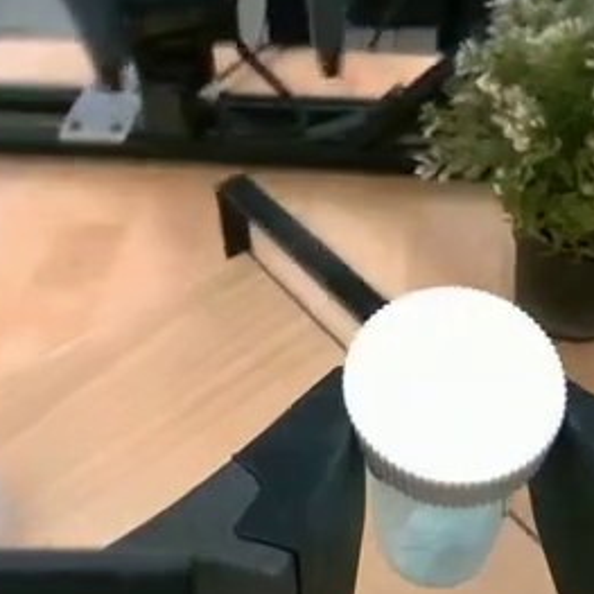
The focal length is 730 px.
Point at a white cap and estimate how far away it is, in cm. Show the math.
Position in the image: (450, 364)
Endpoints: (344, 396), (565, 396)
Span in pixels = 565 - 344 = 221 px
Actual span: about 2.8 cm
Depth = focal length * actual span / span in pixels = 730 * 2.8 / 221 = 9.2 cm
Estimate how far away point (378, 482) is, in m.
0.096
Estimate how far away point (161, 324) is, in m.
0.247
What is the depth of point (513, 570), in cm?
18.6
